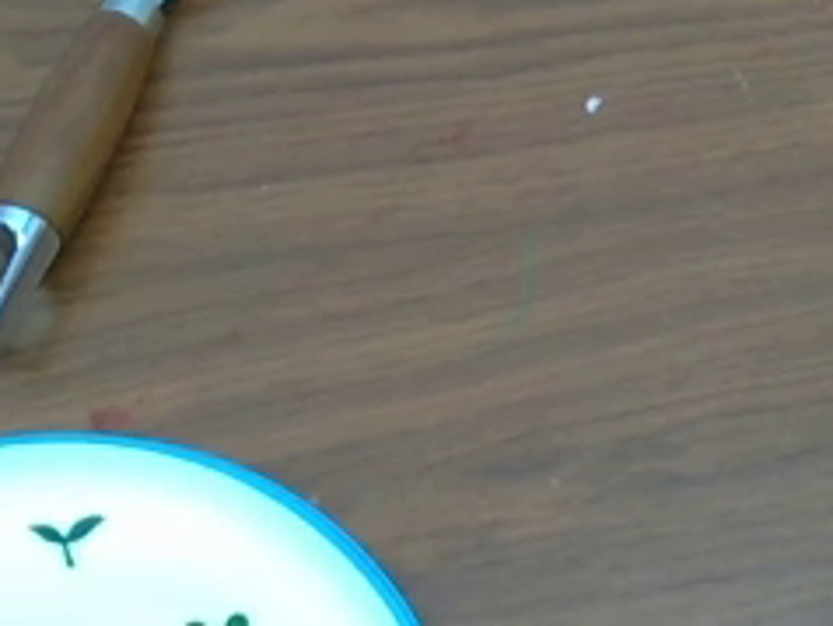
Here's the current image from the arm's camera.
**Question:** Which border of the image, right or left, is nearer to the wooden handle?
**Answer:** left

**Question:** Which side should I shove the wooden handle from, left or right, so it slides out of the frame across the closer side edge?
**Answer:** right

